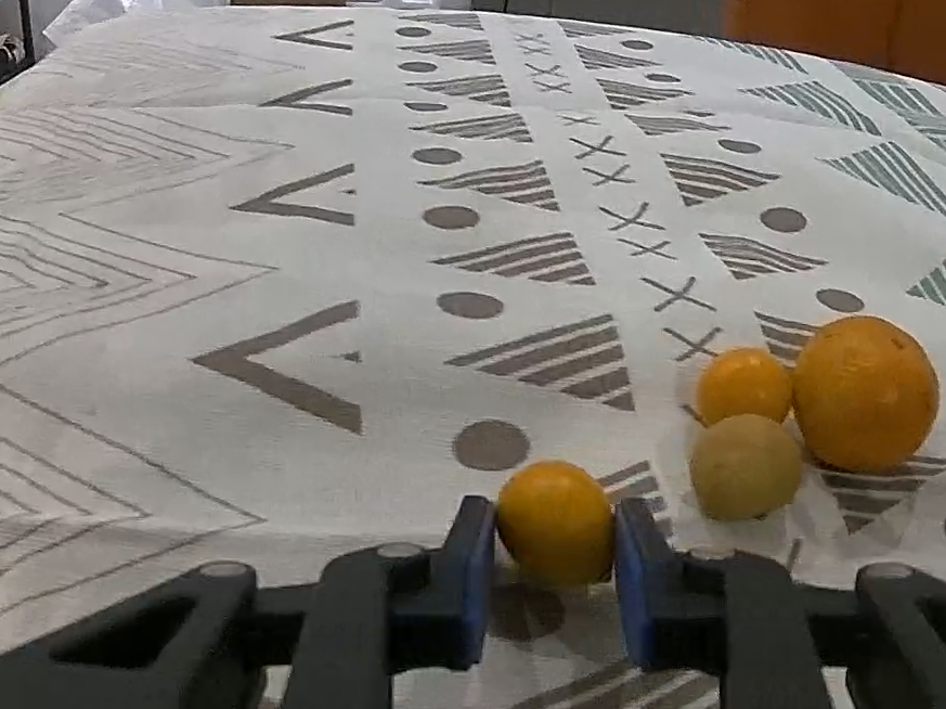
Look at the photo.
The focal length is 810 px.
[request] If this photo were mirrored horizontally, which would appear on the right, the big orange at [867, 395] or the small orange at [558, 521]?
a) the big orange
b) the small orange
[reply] b) the small orange
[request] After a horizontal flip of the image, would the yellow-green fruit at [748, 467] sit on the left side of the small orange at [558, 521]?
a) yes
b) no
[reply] a) yes
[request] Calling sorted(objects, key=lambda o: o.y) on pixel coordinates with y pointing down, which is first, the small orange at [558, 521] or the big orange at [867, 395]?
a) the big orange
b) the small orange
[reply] a) the big orange
